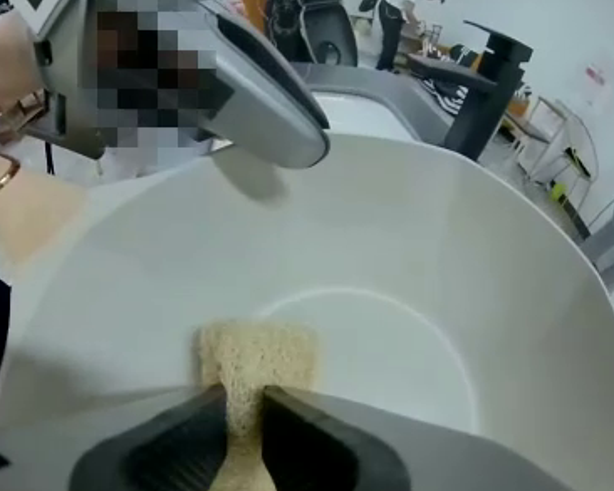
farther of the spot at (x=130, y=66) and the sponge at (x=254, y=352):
The sponge at (x=254, y=352).
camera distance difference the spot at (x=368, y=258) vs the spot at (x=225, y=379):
79 millimeters.
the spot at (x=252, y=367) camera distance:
107 millimeters.
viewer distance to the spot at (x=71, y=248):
81 millimeters.
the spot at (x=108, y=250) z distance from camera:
94 millimeters.
